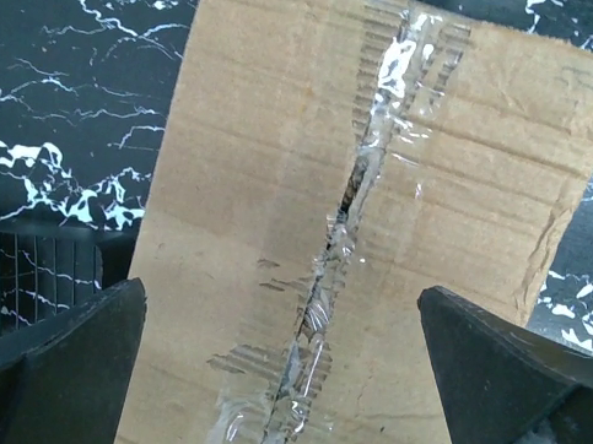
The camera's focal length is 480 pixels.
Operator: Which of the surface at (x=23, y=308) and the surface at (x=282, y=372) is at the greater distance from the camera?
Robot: the surface at (x=23, y=308)
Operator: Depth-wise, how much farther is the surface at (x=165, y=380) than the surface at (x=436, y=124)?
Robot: 30 mm
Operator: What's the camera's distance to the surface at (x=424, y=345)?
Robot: 171 mm
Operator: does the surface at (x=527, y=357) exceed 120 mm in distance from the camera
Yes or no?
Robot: no
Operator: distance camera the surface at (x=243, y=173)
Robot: 177 mm
